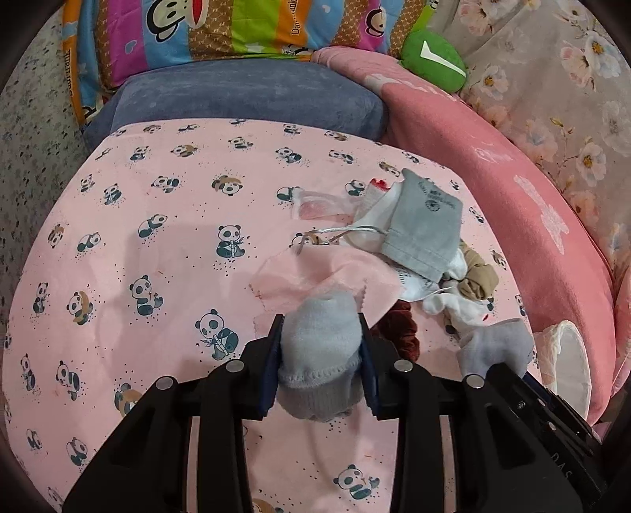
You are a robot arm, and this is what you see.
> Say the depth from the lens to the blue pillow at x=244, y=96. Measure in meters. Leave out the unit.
0.394
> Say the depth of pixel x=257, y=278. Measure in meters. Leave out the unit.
0.190
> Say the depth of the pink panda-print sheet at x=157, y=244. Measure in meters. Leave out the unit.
0.182
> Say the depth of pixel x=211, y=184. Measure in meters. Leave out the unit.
0.235
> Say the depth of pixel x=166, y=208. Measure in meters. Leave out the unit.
0.204
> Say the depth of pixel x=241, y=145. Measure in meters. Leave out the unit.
0.282
